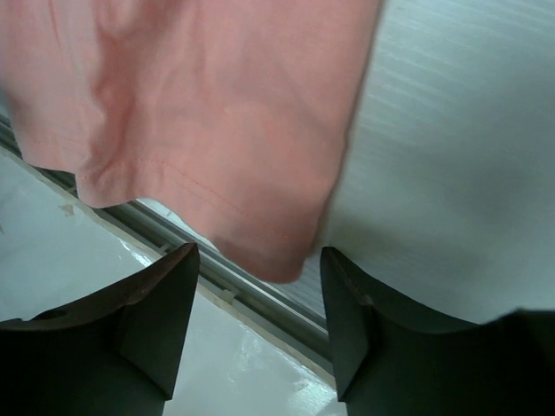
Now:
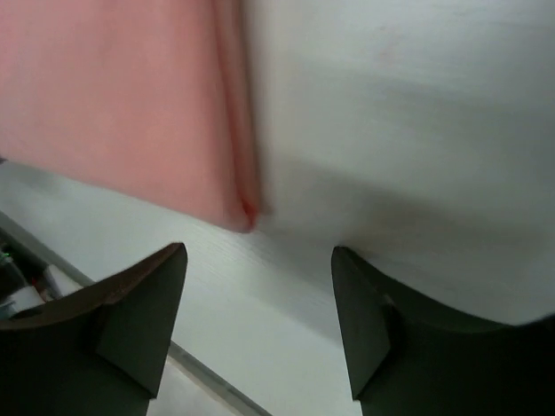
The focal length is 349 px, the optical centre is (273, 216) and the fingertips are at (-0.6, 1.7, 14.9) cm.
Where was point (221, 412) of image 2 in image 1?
[225, 325]
